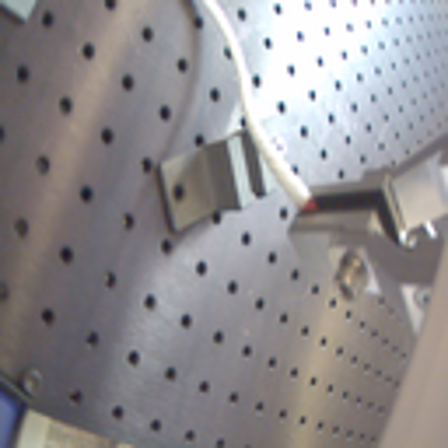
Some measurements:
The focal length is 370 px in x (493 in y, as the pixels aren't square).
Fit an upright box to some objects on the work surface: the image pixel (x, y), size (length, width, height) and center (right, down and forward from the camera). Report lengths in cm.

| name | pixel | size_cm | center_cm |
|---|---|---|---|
| metal bracket | [229, 173] | [5.5, 3.0, 2.8] | [-0.4, -1.8, 20.1] |

